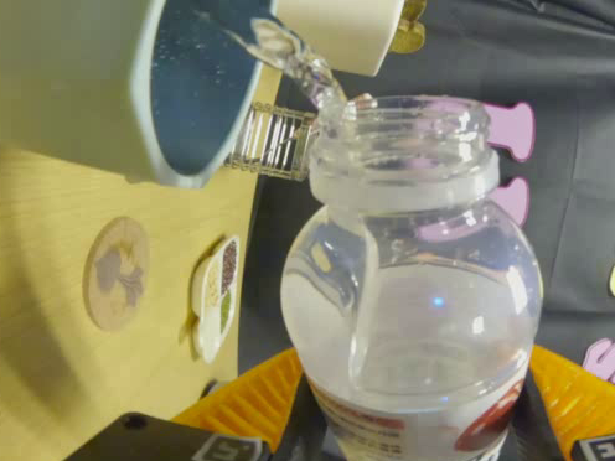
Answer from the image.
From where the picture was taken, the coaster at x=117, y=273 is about 0.23m away.
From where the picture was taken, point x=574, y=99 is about 0.84m away.
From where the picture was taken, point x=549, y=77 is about 0.84m away.
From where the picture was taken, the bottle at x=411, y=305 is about 0.08m away.
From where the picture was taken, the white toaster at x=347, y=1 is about 0.35m away.
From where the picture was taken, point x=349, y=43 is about 0.42m away.
